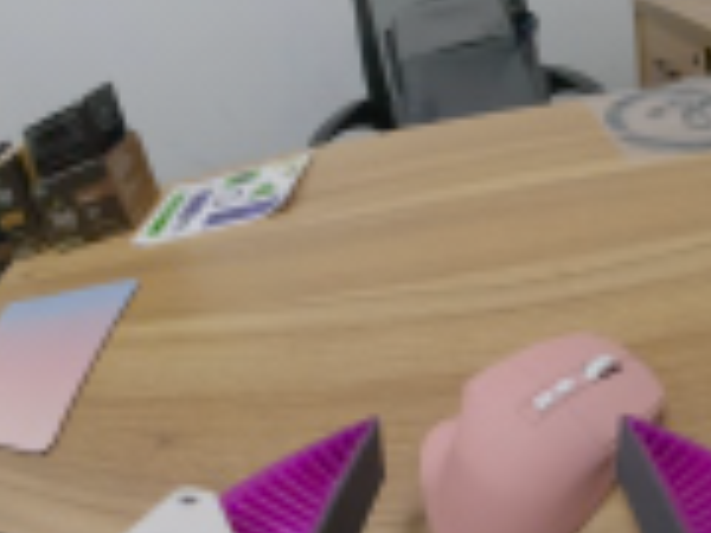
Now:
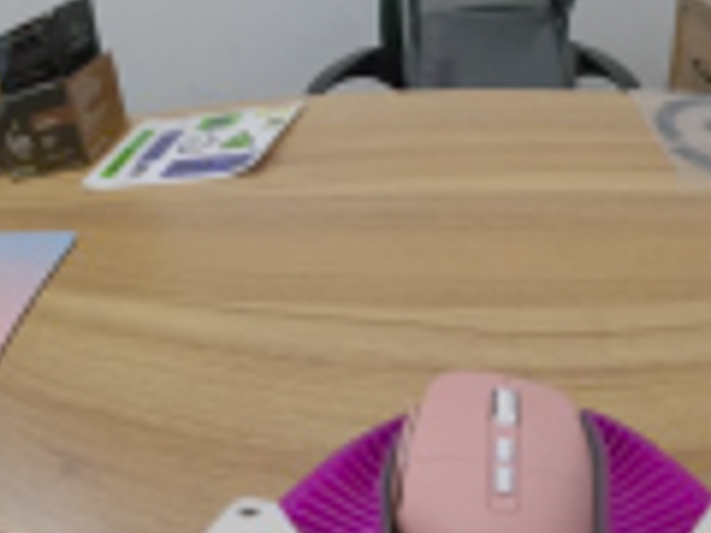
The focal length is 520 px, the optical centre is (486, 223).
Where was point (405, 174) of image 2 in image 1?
[405, 193]
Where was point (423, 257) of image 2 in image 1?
[426, 247]
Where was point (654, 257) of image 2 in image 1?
[604, 219]
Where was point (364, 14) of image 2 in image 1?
[347, 70]
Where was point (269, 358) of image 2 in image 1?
[319, 332]
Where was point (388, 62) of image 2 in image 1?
[377, 110]
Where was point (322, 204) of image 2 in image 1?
[342, 224]
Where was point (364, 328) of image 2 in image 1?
[388, 300]
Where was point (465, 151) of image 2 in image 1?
[450, 168]
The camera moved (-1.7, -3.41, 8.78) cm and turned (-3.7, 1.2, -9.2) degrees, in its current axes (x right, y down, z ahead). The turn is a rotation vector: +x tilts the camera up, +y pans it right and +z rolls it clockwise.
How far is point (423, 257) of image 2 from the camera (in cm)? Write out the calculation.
Match in image 1: (426, 247)
Lens distortion: small
With the camera's turn undone = (426, 247) rotated by (3.7, -1.2, 9.2) degrees = (415, 203)
Disparity in y = 203 − 257 = -54 px
Pixels from centre = 203 − 223 = -20 px
Depth = (focal length × move down − pixels from centre × move ahead) / disparity = (520 × (-3.41) − (-20) × 8.78) / (-54) = (-1773.2 − (-175.6)) / (-54) = -1597.6 / (-54) = 29.6 cm
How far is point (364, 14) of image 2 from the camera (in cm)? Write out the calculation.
Match in image 1: (347, 70)
Lens distortion: too large to triangulate
Depth by eye ≈ 149.6 cm
